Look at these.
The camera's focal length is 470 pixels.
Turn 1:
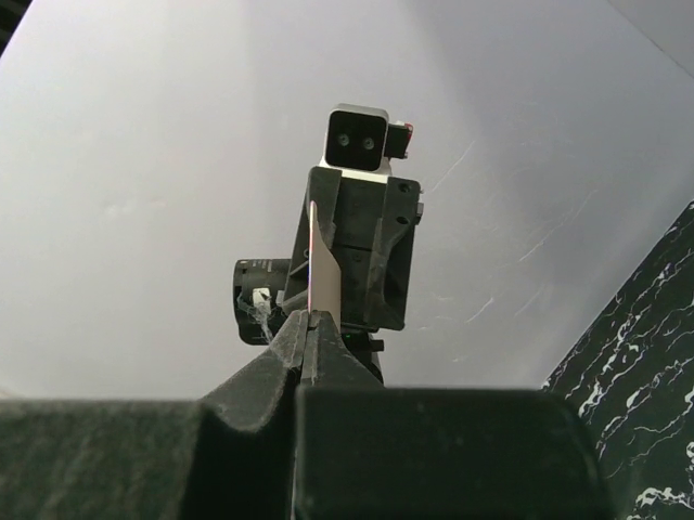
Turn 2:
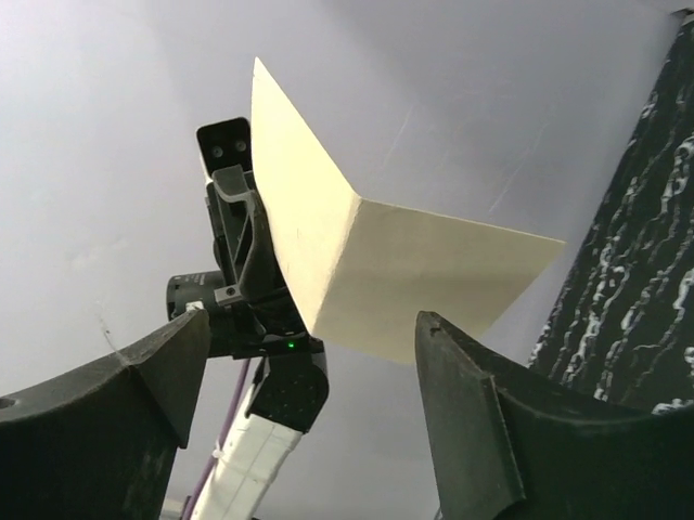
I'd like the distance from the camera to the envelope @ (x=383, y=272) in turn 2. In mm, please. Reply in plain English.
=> 172 millimetres from the camera.
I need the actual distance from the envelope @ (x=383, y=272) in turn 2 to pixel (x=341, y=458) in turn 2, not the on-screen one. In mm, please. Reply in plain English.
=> Estimated: 730 millimetres.
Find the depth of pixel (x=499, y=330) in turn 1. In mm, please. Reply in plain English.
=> Close to 795 millimetres.
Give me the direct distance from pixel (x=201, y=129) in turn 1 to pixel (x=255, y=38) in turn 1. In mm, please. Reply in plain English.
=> Straight line: 149 millimetres.
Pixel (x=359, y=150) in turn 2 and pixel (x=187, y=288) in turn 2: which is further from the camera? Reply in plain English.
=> Pixel (x=359, y=150) in turn 2.
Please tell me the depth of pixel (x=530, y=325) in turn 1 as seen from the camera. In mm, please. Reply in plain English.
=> Roughly 798 millimetres from the viewpoint.
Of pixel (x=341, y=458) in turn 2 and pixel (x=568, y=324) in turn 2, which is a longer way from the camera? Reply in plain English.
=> I think pixel (x=341, y=458) in turn 2.
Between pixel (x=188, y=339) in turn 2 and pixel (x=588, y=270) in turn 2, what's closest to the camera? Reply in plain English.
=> Pixel (x=188, y=339) in turn 2 sits closer.
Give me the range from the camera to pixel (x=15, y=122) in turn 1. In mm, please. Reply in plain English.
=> That's 655 millimetres.
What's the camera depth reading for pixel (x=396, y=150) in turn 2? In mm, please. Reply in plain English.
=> Roughly 722 millimetres from the viewpoint.
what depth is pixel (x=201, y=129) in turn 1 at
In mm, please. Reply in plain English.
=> 681 millimetres from the camera.
